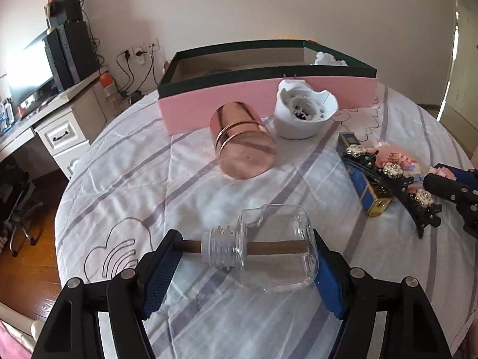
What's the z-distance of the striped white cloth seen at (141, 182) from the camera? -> As far as I can tell, the striped white cloth seen at (141, 182) is 0.163 m from the camera.
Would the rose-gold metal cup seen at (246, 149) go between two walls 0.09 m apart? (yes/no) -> yes
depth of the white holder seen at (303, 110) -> The white holder seen at (303, 110) is at a depth of 0.179 m.
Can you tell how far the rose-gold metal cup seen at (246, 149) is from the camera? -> Along the camera's viewing axis, the rose-gold metal cup seen at (246, 149) is 0.144 m out.
